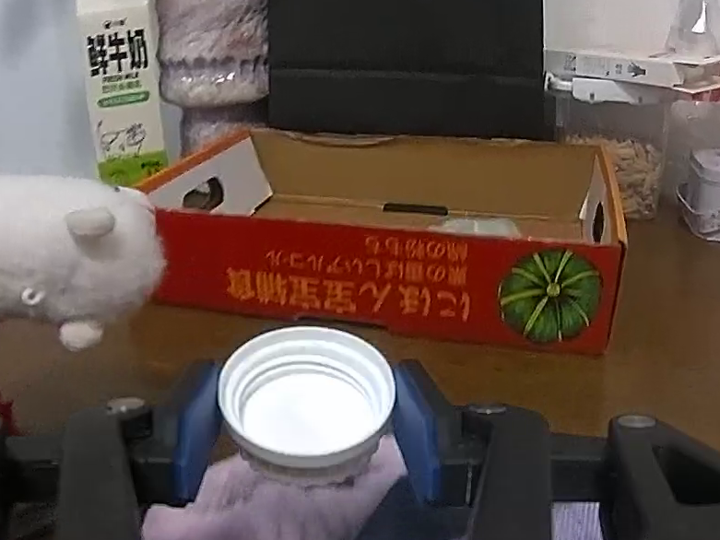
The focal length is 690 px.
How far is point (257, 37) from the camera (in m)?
0.63
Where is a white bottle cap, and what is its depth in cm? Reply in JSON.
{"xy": [307, 396], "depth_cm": 13.8}
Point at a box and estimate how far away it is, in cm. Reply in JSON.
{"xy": [287, 226], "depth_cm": 40.0}
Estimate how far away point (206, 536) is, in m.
0.19
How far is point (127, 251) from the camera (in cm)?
20.8
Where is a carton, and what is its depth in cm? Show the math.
Location: (112, 5)
Endpoints: (87, 82), (157, 74)
Span in pixels = sqrt((157 - 87)^2 + (82 - 74)^2) = 70 px
True span: about 6.8 cm
Distance from the camera = focal length * true span / span in pixels = 690 * 6.8 / 70 = 67.0 cm
